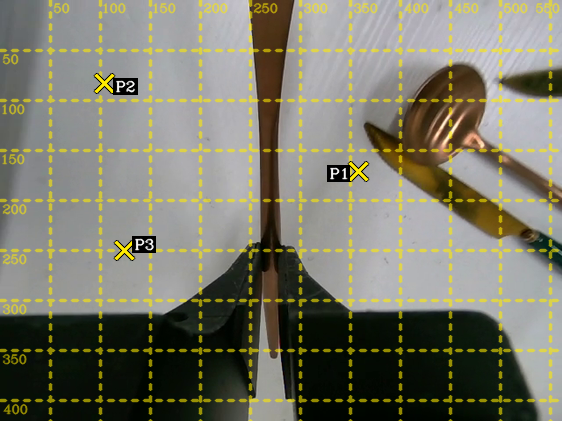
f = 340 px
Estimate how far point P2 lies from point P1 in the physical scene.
~137 millimeters

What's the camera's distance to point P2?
~170 millimeters

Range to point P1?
~185 millimeters

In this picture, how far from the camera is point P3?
~204 millimeters

